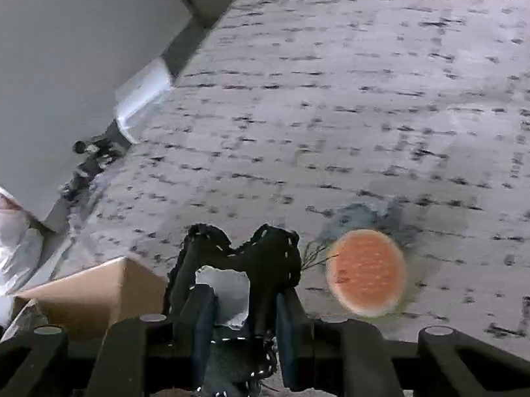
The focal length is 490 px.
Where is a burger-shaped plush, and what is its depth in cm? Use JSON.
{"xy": [368, 263], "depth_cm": 29.1}
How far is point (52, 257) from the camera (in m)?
1.391
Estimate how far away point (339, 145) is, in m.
0.412
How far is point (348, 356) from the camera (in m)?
0.081
